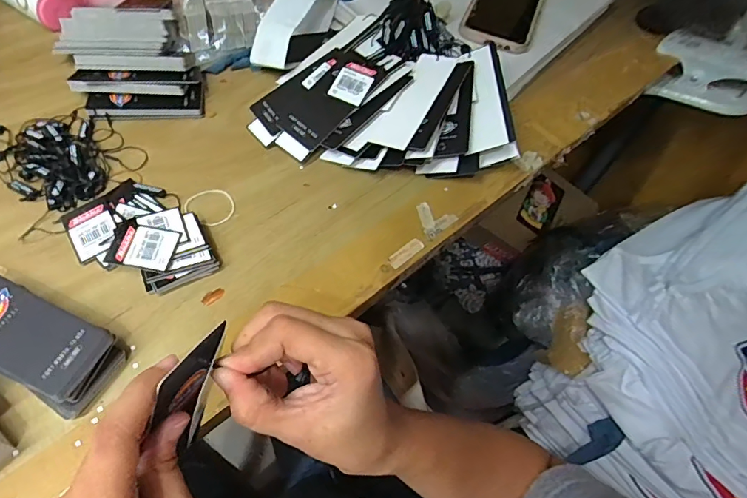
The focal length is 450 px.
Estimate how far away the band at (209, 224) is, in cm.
39.0
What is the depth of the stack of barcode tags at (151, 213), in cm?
35.7
